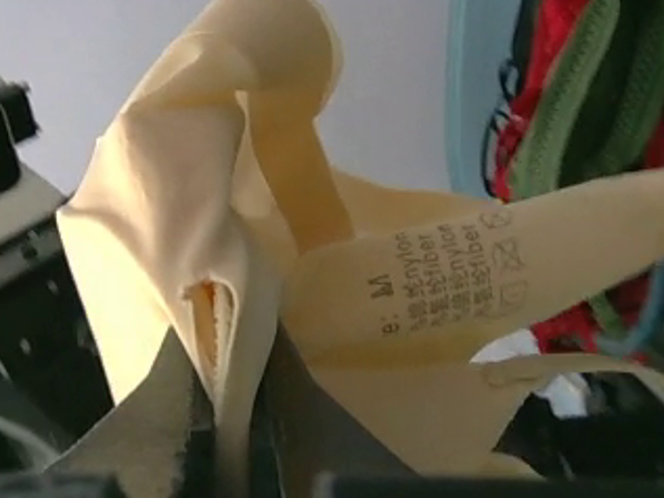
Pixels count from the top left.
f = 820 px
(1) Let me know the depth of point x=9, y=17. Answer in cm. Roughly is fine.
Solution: Approximately 69 cm.
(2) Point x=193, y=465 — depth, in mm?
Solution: That's 79 mm.
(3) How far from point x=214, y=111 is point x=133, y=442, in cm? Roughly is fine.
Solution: Close to 7 cm.
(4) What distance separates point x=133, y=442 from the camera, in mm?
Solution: The camera is 84 mm from point x=133, y=442.
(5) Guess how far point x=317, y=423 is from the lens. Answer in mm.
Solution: About 91 mm from the camera.
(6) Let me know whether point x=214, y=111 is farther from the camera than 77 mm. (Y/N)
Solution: Y
